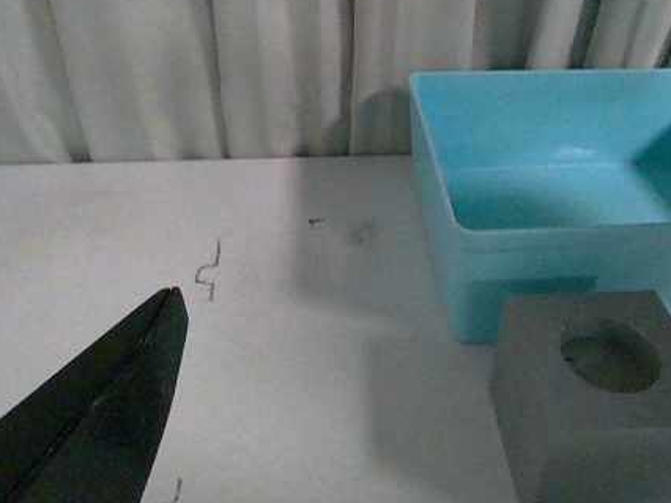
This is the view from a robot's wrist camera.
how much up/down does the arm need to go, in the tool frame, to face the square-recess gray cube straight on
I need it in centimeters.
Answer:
17.6 down
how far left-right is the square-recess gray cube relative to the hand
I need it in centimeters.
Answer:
10.0 to the right
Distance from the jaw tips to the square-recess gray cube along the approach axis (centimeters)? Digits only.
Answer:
10.6
